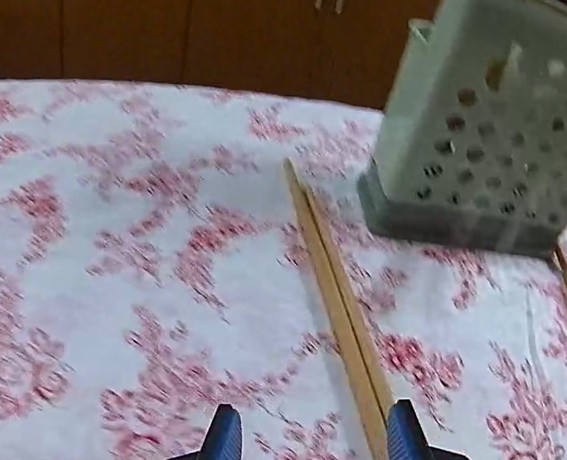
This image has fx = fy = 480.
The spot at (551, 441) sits 168 millimetres from the camera.
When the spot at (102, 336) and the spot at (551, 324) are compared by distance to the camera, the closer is the spot at (102, 336).
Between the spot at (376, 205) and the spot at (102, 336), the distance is 154 millimetres.
